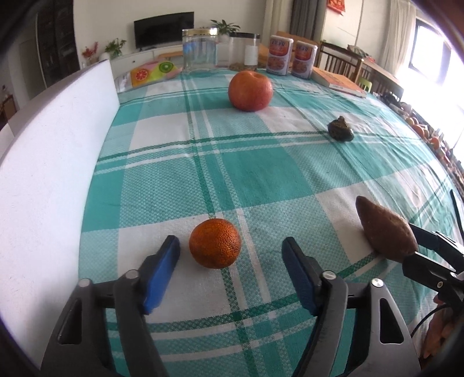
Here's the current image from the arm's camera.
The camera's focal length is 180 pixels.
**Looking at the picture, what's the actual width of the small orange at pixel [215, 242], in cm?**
Approximately 3.1 cm.

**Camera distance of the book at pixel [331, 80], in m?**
The book at pixel [331, 80] sits about 0.405 m away.

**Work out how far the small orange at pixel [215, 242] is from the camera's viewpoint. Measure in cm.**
9.8 cm.

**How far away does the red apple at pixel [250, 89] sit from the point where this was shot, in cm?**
It's about 21.7 cm away.

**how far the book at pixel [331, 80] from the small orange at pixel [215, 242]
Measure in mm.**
Roughly 577 mm in a straight line.

